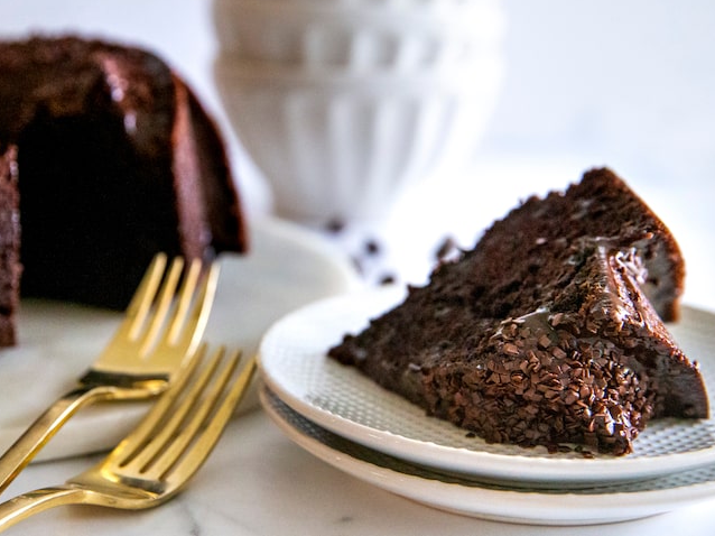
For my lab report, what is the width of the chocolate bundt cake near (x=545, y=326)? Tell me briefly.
Roughly 6.7 cm.
